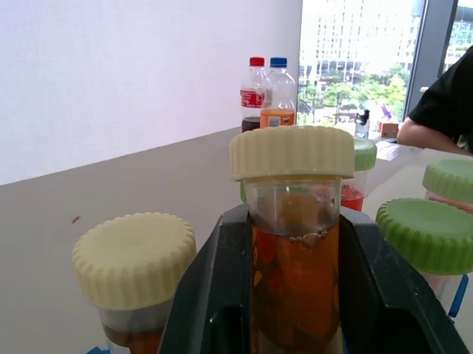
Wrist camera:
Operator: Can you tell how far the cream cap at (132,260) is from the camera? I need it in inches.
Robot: Approximately 3.7in.
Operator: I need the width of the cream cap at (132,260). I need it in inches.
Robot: Probably around 1.4in.
